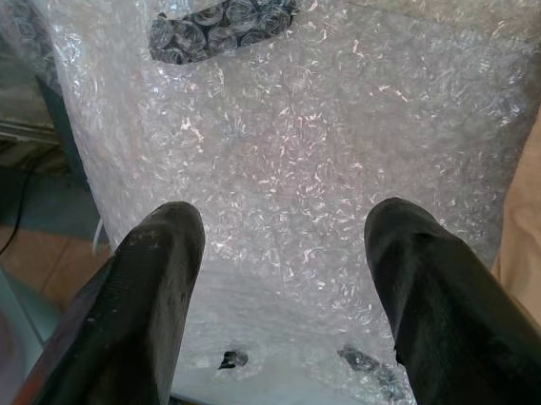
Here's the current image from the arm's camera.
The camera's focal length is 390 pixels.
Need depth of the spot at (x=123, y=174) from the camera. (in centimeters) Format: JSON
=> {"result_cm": 19.4}
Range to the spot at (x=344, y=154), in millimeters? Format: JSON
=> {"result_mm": 161}
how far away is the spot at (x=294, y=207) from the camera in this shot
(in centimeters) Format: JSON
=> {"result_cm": 18.3}
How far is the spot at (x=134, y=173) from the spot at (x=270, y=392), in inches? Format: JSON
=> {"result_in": 16.8}
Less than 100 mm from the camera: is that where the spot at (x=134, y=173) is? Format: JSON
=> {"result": false}
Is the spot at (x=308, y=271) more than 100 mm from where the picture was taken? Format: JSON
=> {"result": true}
